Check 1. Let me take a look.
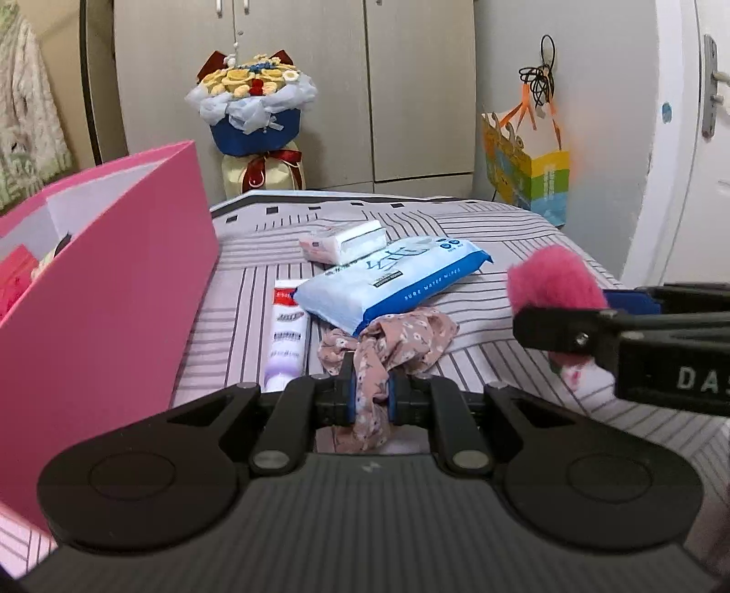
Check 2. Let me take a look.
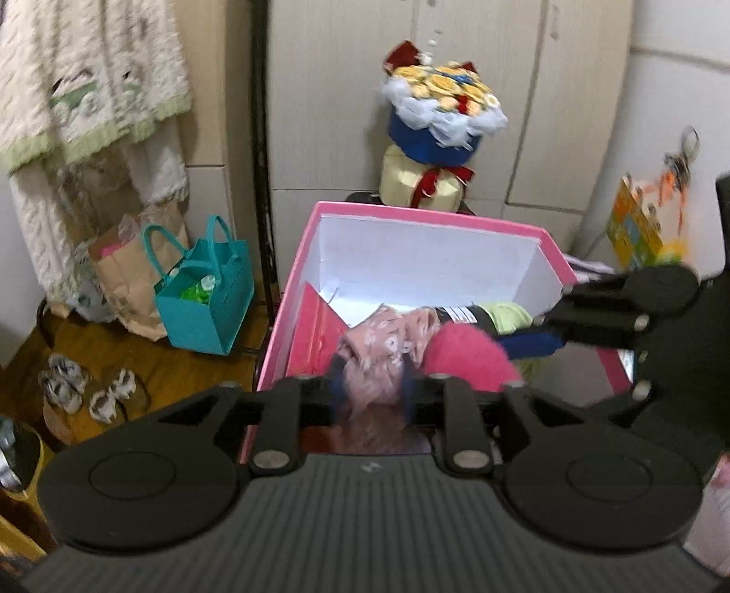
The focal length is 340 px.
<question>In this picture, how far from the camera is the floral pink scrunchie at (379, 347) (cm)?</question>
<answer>14 cm</answer>
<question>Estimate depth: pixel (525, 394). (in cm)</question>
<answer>9 cm</answer>
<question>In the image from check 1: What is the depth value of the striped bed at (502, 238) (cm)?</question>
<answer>34 cm</answer>
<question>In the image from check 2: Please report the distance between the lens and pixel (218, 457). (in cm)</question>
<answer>6 cm</answer>
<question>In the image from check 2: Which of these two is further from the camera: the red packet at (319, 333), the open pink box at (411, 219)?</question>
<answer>the open pink box</answer>
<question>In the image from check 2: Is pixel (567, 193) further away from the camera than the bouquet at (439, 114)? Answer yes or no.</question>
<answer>yes</answer>
